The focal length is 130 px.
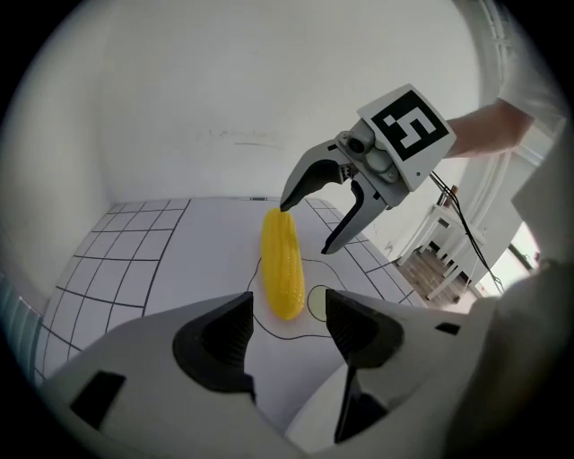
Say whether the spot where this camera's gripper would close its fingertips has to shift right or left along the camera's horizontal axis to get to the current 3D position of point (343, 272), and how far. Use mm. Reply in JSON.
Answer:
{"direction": "right", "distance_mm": 78}

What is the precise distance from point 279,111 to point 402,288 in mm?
415

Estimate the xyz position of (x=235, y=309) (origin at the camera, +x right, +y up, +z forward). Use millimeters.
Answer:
(-28, -44, 64)

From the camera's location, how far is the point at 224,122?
0.214 metres

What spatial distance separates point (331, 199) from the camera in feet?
1.361

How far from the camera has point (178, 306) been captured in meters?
0.110

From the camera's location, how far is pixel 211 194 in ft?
0.967

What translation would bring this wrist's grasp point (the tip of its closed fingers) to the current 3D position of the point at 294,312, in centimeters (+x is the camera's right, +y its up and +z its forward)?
(-0.2, -2.9, 1.1)

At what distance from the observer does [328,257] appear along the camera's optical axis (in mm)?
216

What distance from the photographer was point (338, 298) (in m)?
0.077

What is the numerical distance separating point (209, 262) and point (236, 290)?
0.187ft

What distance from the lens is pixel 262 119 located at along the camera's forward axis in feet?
0.766

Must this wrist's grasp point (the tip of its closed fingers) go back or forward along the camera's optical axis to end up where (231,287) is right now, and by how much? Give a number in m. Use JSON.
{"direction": "forward", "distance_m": 0.036}

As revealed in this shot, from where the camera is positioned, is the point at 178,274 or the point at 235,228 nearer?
the point at 178,274

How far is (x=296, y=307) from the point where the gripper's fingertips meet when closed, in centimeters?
2.6

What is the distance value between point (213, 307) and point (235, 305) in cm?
1.2

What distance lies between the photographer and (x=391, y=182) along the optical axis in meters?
0.112

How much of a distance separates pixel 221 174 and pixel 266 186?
11.1cm

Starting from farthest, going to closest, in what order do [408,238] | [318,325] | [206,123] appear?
[408,238] → [206,123] → [318,325]

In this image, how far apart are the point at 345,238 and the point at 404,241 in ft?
4.341

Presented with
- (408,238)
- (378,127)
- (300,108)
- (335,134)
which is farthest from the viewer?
(408,238)

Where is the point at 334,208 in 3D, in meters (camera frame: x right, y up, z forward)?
(0.131, 0.059, 0.371)

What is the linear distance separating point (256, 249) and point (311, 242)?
0.098m

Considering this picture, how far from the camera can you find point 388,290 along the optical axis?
178 millimetres

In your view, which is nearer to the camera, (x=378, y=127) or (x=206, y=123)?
(x=378, y=127)

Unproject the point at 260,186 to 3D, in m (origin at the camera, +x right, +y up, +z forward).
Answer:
(-0.068, 0.107, 0.324)

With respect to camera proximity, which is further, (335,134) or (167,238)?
(335,134)
